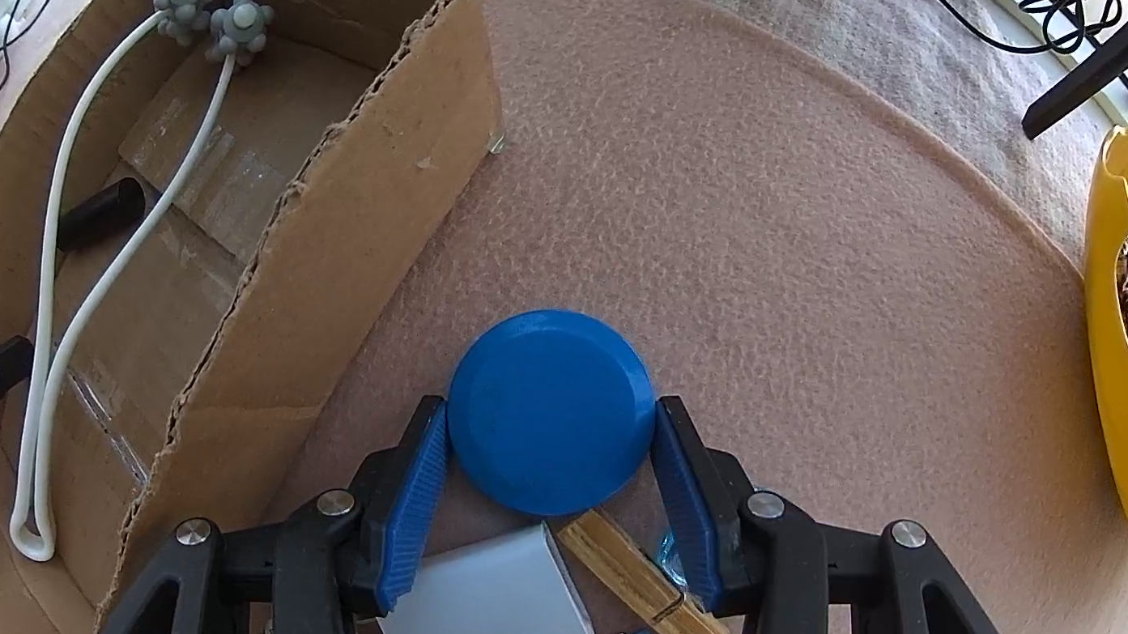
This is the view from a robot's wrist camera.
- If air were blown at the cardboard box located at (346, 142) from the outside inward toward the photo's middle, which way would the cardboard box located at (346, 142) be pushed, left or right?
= right
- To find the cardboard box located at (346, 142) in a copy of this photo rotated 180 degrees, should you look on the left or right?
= right
